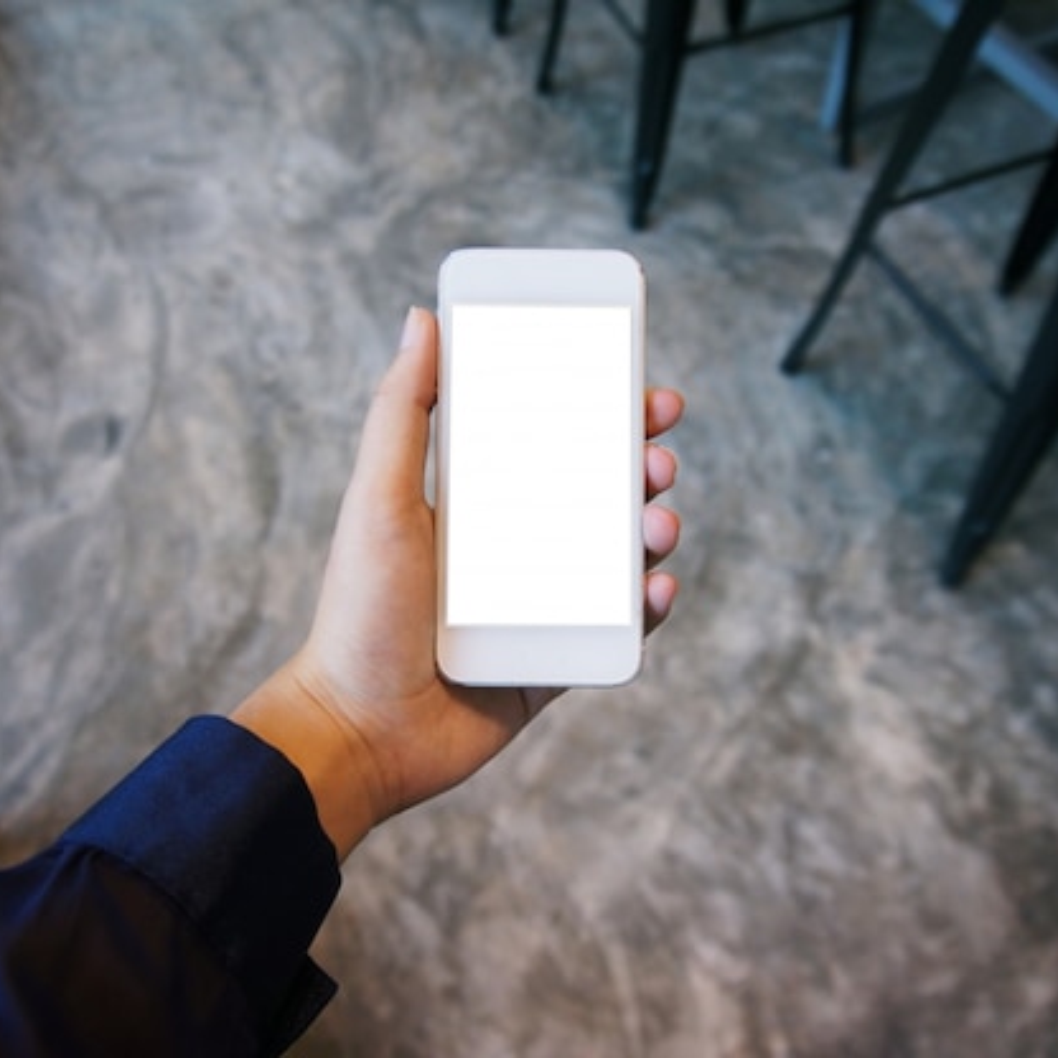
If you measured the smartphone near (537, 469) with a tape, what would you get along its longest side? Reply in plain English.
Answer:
End to end, the smartphone near (537, 469) spans about 13.0cm.
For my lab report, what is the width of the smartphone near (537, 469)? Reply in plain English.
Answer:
The true width of the smartphone near (537, 469) is 6.1cm.
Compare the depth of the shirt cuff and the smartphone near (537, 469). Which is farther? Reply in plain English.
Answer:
Given the shirt cuff and the smartphone near (537, 469), the farther one from the lens is the smartphone.
